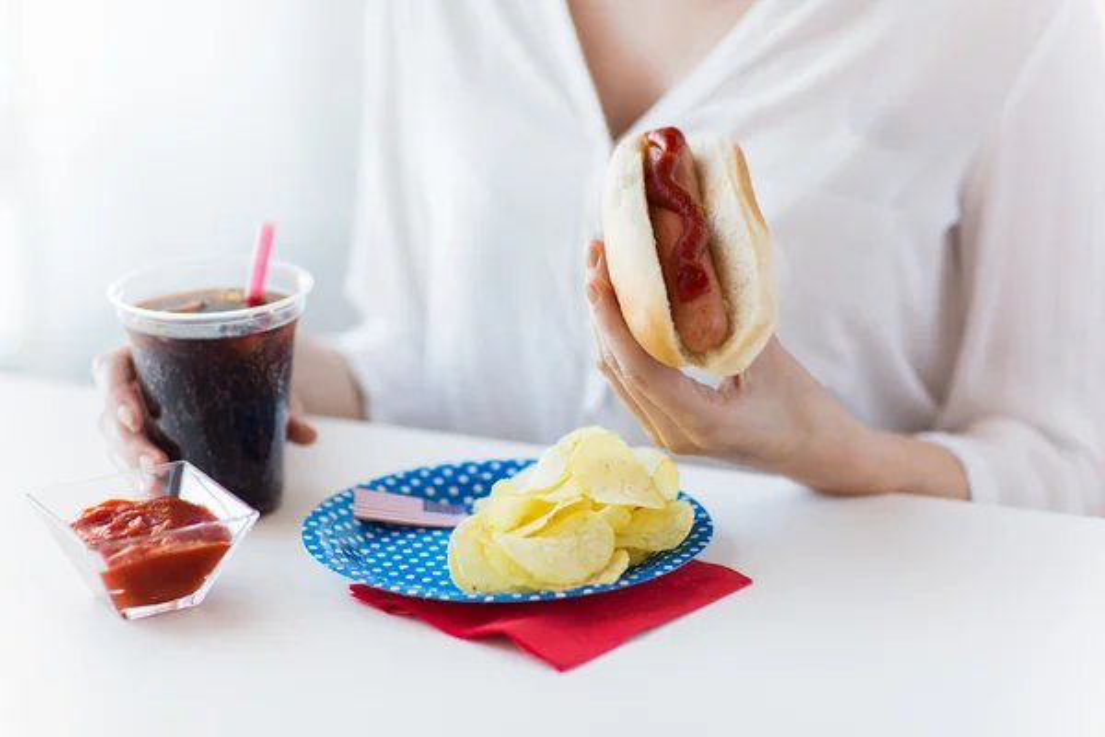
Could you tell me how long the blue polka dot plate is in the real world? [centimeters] About 18.7 centimetres.
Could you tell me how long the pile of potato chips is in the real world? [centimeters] About 10.7 centimetres.
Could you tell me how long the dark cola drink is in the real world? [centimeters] About 12.3 centimetres.
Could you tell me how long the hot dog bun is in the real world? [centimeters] About 10.9 centimetres.
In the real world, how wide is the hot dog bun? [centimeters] About 7.1 centimetres.
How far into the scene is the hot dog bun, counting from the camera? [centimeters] About 85.3 centimetres.
